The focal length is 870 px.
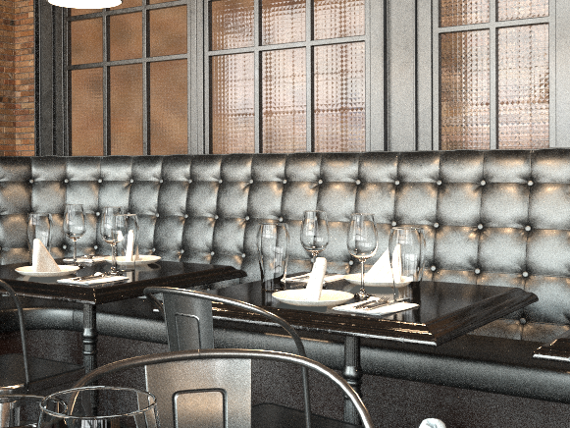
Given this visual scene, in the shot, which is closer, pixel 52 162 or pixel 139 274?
pixel 139 274

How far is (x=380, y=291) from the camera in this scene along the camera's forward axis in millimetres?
2745

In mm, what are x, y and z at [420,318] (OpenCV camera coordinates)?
(339, 263, 2261)

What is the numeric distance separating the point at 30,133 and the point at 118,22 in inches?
216

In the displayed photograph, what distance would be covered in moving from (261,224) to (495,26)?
69.9 inches

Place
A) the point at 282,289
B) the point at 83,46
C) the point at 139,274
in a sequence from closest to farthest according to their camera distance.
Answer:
the point at 282,289 < the point at 139,274 < the point at 83,46

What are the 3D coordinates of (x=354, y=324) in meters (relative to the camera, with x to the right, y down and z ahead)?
(0.17, 0.28, 2.26)

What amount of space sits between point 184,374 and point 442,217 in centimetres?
236

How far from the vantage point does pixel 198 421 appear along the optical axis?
1.36 metres

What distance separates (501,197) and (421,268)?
106cm

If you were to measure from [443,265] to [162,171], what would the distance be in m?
1.54

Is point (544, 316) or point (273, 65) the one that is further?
point (273, 65)

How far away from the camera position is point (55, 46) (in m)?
5.29

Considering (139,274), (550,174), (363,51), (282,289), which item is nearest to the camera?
(282,289)

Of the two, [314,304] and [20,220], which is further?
[20,220]

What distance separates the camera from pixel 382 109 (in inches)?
164

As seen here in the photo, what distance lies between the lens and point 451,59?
404cm

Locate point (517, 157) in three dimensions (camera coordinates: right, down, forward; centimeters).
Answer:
(89, -22, 346)

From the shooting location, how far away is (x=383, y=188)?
372cm

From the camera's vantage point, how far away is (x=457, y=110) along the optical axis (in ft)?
13.2

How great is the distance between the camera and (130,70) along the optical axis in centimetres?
501

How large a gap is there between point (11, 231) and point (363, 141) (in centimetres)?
184

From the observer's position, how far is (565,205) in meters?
3.34
